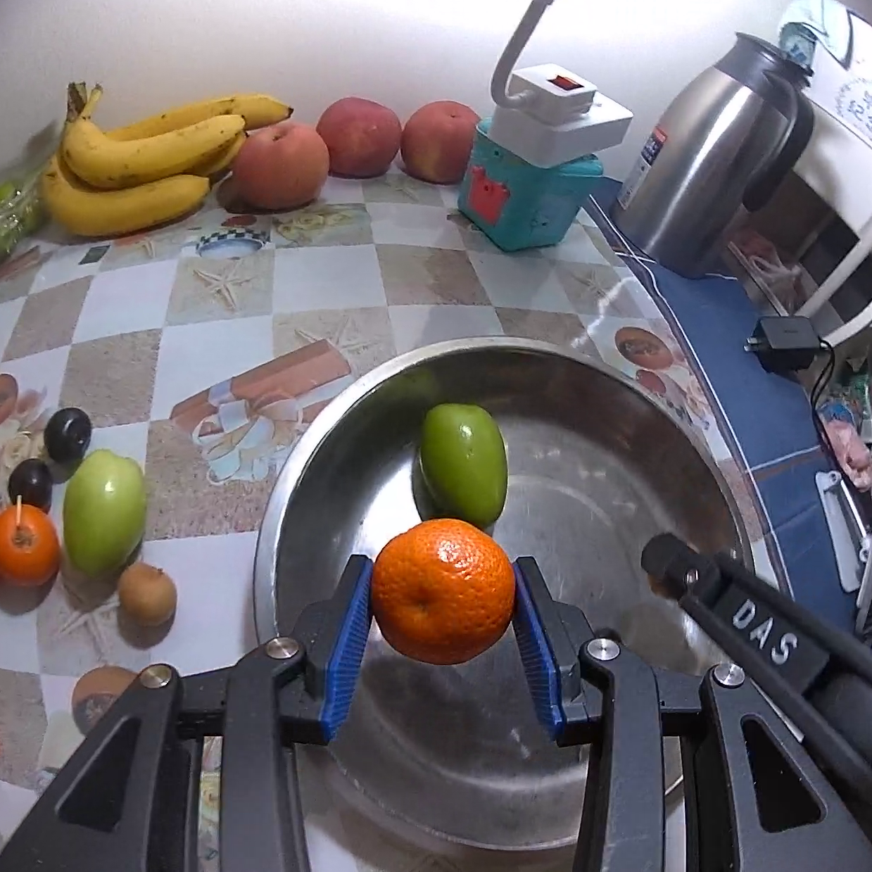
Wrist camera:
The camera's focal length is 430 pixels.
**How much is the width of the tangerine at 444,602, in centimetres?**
3.5 centimetres

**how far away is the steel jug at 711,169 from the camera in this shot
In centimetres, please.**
26.6 centimetres

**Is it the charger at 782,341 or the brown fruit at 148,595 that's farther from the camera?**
The charger

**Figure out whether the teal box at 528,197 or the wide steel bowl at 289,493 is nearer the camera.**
The wide steel bowl

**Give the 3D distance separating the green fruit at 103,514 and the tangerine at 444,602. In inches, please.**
5.2 inches

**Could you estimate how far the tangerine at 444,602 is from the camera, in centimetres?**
9.5 centimetres

